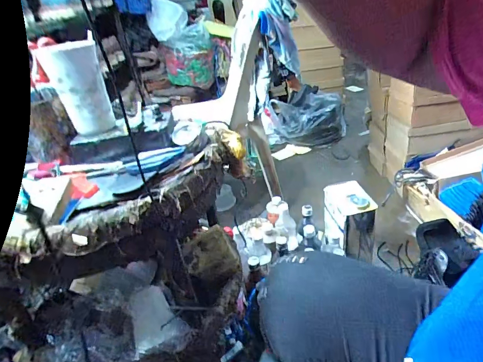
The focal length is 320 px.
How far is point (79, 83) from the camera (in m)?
0.499
